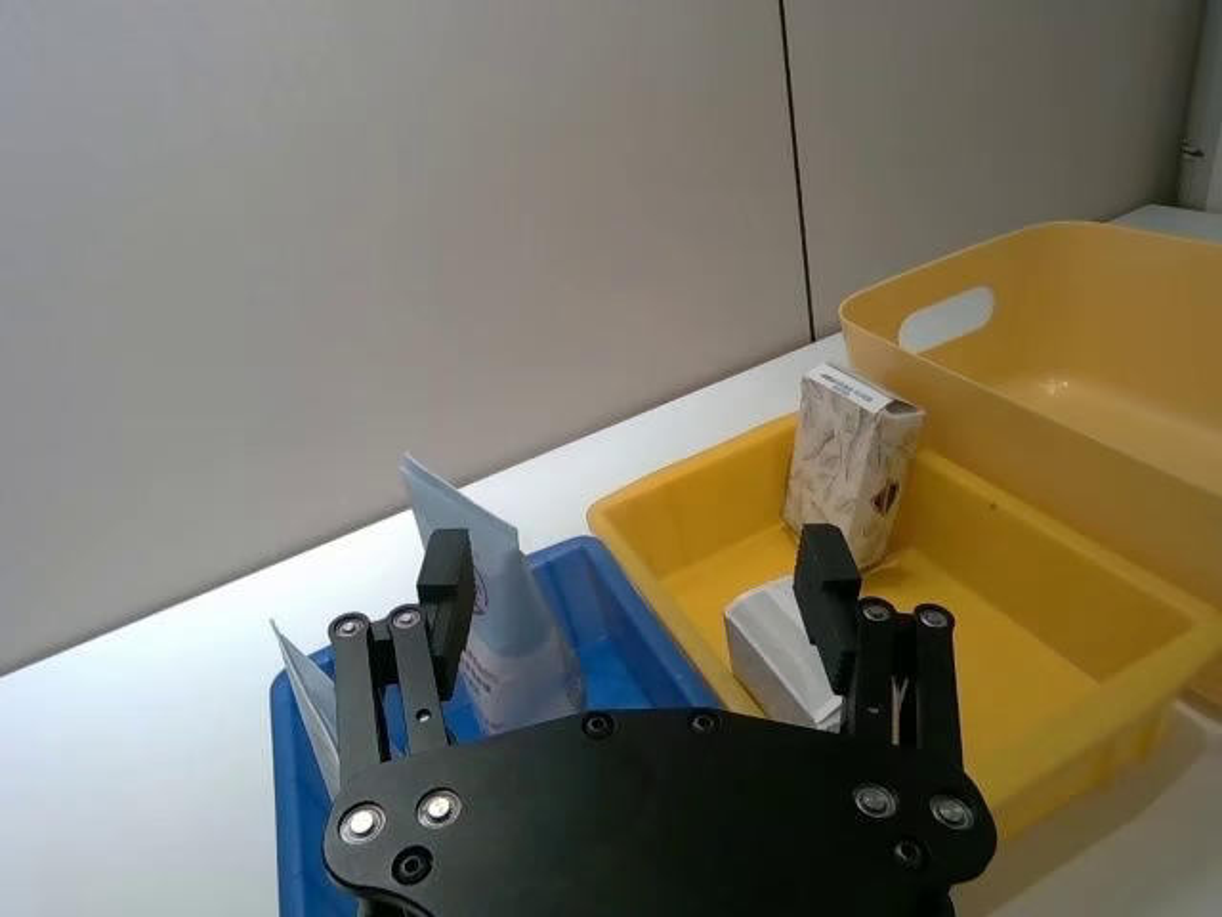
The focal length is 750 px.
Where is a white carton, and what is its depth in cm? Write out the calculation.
Position in the image: (854, 444)
Edge pixels: (796, 451), (904, 482)
Apparent size = √((904 − 796)² + (482 − 451)²) = 112 px
Real size ≈ 6.5 cm
Distance from the camera = focal length × real size / apparent size = 750 × 6.5 / 112 = 43.5 cm
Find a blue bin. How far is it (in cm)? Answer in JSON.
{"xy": [583, 583], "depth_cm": 41.4}
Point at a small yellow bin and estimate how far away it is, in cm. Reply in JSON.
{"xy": [1075, 644], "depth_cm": 35.5}
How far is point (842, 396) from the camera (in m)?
0.40
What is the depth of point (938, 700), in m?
0.14
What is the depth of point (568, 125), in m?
0.53
